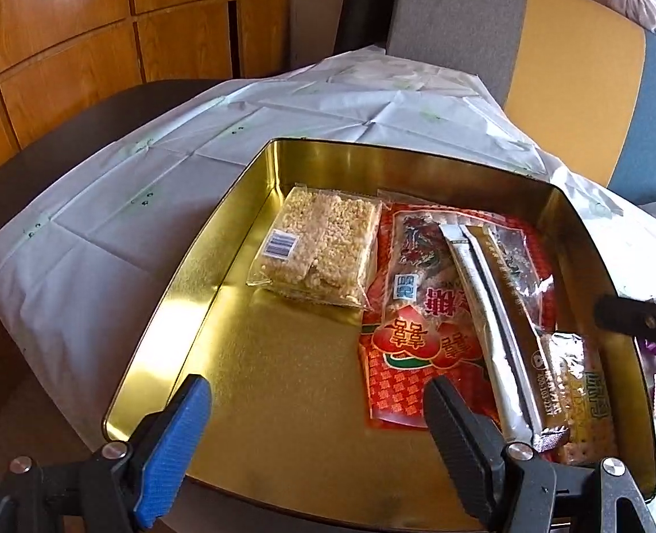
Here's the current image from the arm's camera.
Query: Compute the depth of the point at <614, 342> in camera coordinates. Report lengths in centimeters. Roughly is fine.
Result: Approximately 17 cm.
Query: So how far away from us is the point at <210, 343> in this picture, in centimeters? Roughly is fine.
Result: Approximately 21 cm.
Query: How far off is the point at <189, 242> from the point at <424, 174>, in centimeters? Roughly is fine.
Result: Approximately 21 cm.
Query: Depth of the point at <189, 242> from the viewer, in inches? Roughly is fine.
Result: Approximately 11 in.
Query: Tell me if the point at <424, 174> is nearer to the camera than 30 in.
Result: Yes.
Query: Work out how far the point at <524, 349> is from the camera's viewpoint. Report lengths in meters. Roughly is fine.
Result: Approximately 0.17 m.
